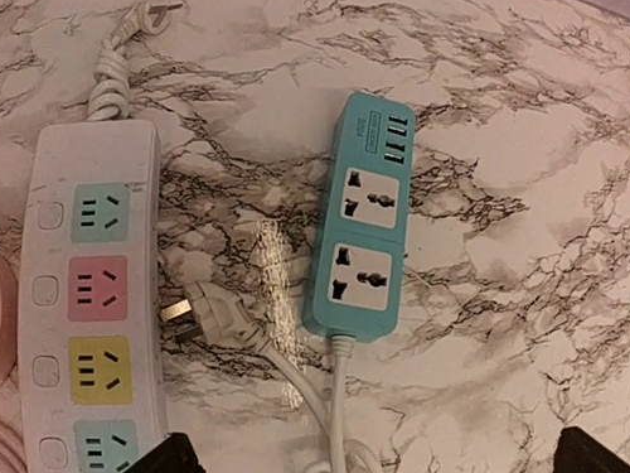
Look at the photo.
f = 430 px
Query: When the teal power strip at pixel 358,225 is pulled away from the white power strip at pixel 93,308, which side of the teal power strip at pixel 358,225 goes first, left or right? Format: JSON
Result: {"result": "right"}
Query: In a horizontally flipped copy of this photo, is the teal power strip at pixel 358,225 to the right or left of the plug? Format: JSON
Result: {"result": "left"}
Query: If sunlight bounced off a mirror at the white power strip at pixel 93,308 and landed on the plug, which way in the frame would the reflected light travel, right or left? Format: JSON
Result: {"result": "right"}
